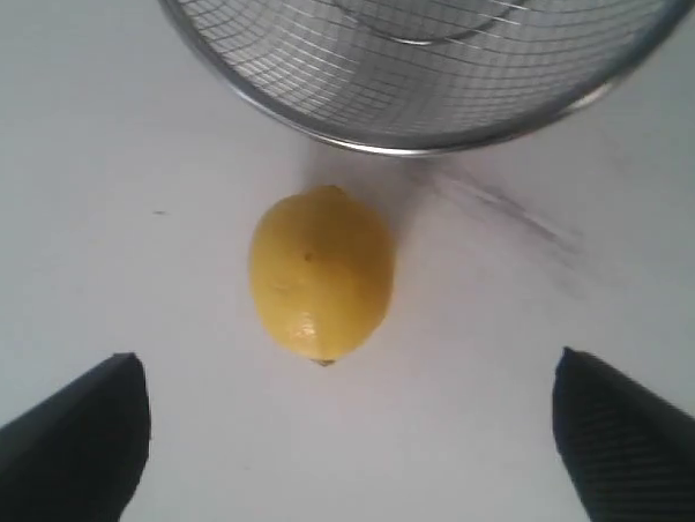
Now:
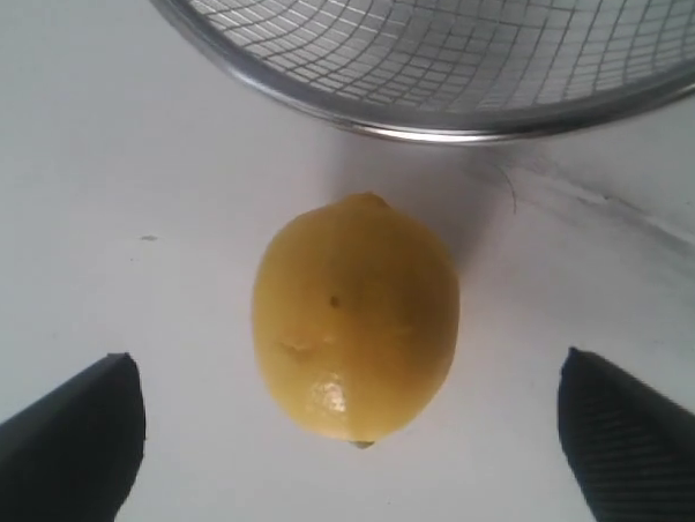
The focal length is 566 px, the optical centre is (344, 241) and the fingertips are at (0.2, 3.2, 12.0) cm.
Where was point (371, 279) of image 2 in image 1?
[334, 243]
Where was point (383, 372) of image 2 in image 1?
[341, 306]
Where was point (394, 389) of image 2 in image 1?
[349, 319]
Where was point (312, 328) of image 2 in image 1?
[291, 274]
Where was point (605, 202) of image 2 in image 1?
[498, 201]
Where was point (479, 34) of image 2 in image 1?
[412, 75]
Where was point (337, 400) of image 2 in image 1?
[309, 324]
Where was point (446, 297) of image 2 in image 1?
[386, 259]
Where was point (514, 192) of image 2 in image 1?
[436, 190]
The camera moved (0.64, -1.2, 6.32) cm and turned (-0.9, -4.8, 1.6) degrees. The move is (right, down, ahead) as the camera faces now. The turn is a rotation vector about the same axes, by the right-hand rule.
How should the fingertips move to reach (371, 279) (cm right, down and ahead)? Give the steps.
Match in image 1: (334, 243)
Lens distortion: small
Without the rotation = (334, 243) rotated by (0.9, 4.8, -1.6) degrees = (381, 234)
Disparity in y = 234 - 279 = -45 px
Pixels from centre = 234 - 241 = -7 px
Depth = (focal length × move down - pixels from centre × move ahead) / disparity = (566 × (-1.2) - (-7) × 6.32) / (-45) = (-679.2 - (-44.24)) / (-45) = -634.96 / (-45) = 14.1 cm
Right of the camera = (x - centre x) × depth / focal length = (371 - 344) × 14.1 / 566 = 0.7 cm
Down from the camera = (y - centre y) × depth / focal length = (279 - 241) × 14.1 / 566 = 0.9 cm
From the fingertips = (right, down, depth) - fingertips = (0.7, 0.9, 14.1) - (0.2, 3.2, 12.0) = (0.5, -2.3, 2.1) cm
If I closed now, would that point be between the fingertips? no
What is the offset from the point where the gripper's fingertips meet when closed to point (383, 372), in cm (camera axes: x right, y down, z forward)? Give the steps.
Match in image 1: (341, 306)
Lens distortion: small
Without the rotation = (341, 306) rotated by (0.9, 4.8, -1.6) degrees = (390, 297)
Disparity in y = 297 - 372 = -75 px
Pixels from centre = 297 - 241 = 56 px
Depth = (focal length × move down - pixels from centre × move ahead) / disparity = (566 × (-1.2) - 56 × 6.32) / (-75) = (-679.2 - 353.92) / (-75) = -1033.12 / (-75) = 13.8 cm
Right of the camera = (x - centre x) × depth / focal length = (383 - 344) × 13.8 / 566 = 1.0 cm
Down from the camera = (y - centre y) × depth / focal length = (372 - 241) × 13.8 / 566 = 3.2 cm
From the fingertips = (right, down, depth) - fingertips = (1.0, 3.2, 13.8) - (0.2, 3.2, 12.0) = (0.8, 0.0, 1.8) cm
If I closed now, would that point be between the fingertips? no
